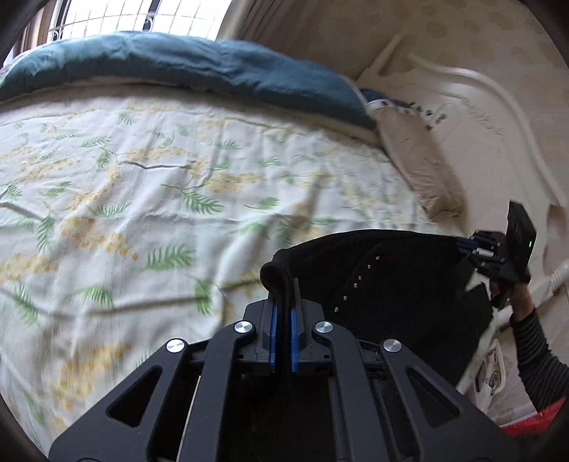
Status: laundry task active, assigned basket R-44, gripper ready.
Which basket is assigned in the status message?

Basket R-44

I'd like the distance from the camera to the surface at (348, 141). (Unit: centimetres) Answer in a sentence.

The distance between the lens and the surface at (348, 141) is 64.4 centimetres.

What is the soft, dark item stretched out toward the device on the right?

It is a piece of black cloth that looks like a garment.

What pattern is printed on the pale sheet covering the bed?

Green fern leaves and yellowish flowers

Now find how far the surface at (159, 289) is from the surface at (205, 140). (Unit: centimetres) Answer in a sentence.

The estimated distance from the surface at (159, 289) to the surface at (205, 140) is 26.4 centimetres.

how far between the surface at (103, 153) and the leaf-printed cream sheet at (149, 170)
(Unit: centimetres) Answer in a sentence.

The distance of the surface at (103, 153) from the leaf-printed cream sheet at (149, 170) is about 9.2 centimetres.

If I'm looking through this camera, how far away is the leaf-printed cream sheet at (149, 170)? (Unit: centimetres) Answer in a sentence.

The leaf-printed cream sheet at (149, 170) has a depth from the camera of 24.7 centimetres.

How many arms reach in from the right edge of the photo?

One

